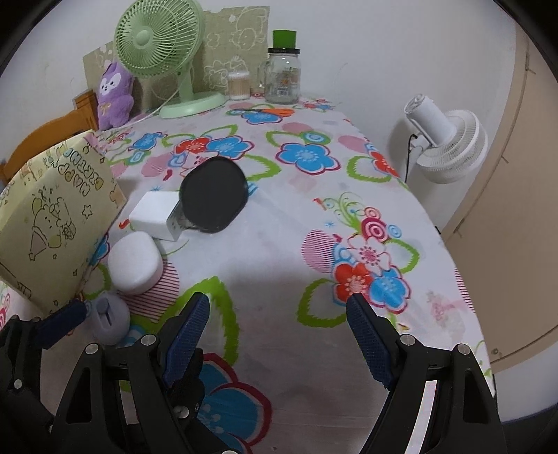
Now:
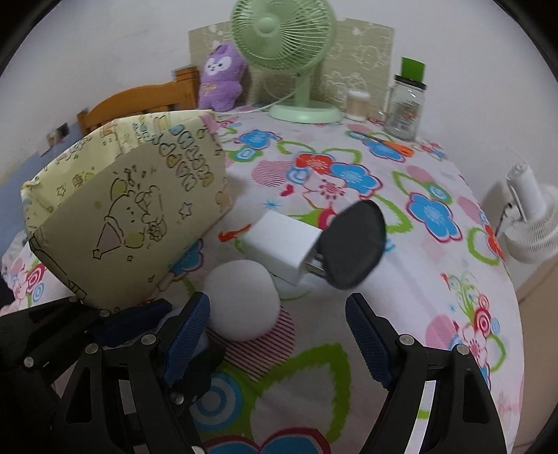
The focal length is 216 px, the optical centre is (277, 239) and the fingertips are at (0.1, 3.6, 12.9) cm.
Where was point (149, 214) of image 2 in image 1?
[60, 219]
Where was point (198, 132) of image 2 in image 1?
[84, 149]
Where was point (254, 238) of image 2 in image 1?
[135, 214]
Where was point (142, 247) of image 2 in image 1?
[61, 246]
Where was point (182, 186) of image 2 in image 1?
[80, 193]
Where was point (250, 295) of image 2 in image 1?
[136, 255]
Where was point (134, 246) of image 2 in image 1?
[55, 246]
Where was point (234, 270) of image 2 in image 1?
[124, 243]
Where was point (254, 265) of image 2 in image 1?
[137, 234]
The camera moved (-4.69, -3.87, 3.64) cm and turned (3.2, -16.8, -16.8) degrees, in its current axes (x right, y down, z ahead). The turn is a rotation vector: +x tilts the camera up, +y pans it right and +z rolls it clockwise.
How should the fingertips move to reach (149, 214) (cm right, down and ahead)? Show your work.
Match in image 1: (60, 219)
Lens distortion: too large to triangulate
Depth by eye ~ 11.8 cm
Right of the camera ~ -8.1 cm
Down from the camera ~ -1.5 cm
Offset = (right, down, depth) - fingertips = (-8.1, -1.5, 11.8) - (0.1, 3.6, 12.9) = (-8.2, -5.1, -1.1) cm
Between the fingers? no
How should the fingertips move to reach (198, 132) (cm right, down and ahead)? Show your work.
Match in image 1: (84, 149)
Lens distortion: too large to triangulate
Depth by eye ~ 13.2 cm
Right of the camera ~ -5.6 cm
Down from the camera ~ -7.6 cm
Offset = (right, down, depth) - fingertips = (-5.6, -7.6, 13.2) - (0.1, 3.6, 12.9) = (-5.7, -11.2, 0.3) cm
Between the fingers? no
